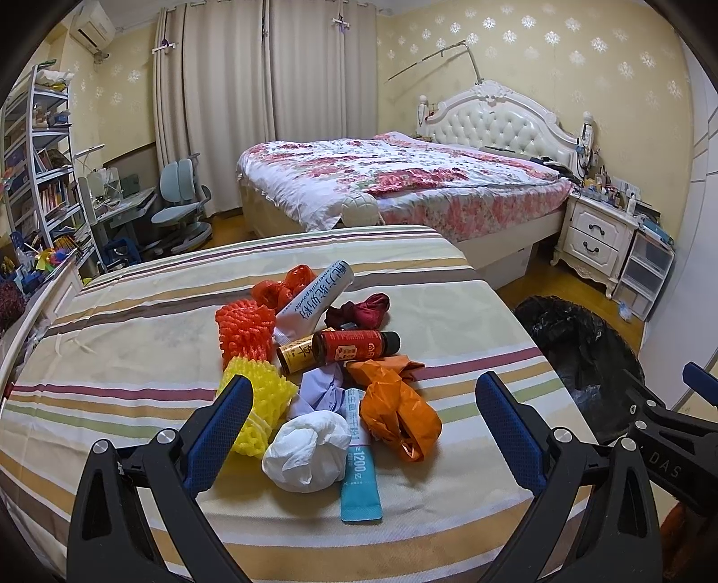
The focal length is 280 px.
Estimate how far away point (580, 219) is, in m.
1.304
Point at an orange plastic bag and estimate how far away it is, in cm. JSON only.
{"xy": [399, 412], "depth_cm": 15.1}
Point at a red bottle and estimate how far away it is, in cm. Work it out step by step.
Pixel: (354, 345)
Edge pixels: (354, 330), (358, 360)
Span in the image = sqrt((358 - 354)**2 + (360 - 330)**2) = 30 px
True span ~ 2.2 cm
Depth = focal length * true span / span in the image = 280 * 2.2 / 30 = 20.5 cm
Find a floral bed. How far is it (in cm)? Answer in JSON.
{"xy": [395, 179], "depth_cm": 76.7}
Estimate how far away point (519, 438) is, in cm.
7.0
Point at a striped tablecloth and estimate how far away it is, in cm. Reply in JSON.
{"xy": [134, 323], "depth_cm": 26.7}
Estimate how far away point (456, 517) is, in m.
0.119
